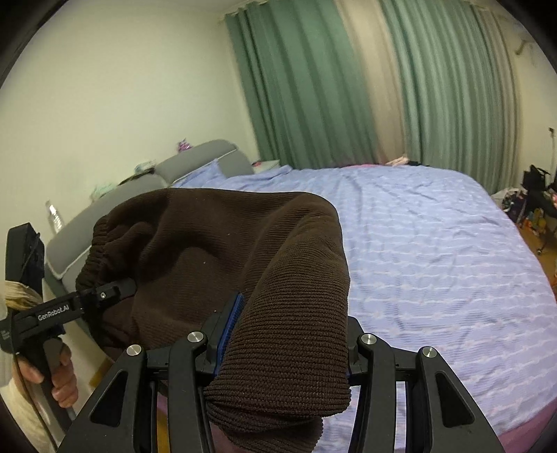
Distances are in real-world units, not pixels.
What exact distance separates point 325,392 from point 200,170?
1453 mm

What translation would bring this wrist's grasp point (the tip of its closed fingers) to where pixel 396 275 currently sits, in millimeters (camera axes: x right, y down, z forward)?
(342, 70, 435)

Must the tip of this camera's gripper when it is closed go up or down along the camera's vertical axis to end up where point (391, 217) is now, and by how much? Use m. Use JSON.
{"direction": "up", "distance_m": 0.127}

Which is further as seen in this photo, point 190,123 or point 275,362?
point 190,123

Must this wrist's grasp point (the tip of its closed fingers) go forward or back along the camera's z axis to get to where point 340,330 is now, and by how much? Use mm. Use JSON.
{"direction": "back", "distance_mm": 55}

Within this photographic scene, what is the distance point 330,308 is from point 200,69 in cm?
238.3

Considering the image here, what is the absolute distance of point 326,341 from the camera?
0.224 feet

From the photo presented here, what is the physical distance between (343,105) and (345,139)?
0.37m

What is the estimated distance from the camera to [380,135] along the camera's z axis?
6.051 feet

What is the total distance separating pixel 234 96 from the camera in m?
2.04

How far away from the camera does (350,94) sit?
67.56 inches

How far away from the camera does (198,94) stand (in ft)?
5.21

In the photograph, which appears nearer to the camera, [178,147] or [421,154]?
[178,147]

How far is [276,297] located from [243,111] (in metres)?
2.68

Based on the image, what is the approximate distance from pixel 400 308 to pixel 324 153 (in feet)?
6.86

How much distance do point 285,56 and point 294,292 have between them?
2.53 m

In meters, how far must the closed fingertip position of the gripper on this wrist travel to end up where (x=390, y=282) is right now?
0.54

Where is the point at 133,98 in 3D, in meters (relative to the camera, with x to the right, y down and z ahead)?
(-1.060, -1.018, 1.028)

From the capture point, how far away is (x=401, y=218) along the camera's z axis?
79.5 cm

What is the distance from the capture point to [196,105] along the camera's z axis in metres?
1.59

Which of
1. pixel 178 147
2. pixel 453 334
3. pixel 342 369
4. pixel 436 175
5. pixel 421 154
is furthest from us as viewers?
pixel 421 154

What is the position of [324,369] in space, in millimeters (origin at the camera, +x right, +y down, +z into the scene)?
(15, 42, 60)

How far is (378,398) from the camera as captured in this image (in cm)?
4.8

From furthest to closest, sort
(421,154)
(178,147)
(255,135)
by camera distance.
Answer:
(255,135) → (421,154) → (178,147)

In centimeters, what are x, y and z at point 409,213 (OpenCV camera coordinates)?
(56.1, -11.2, 80.7)

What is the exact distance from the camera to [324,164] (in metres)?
2.29

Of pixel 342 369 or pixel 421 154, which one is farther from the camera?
pixel 421 154
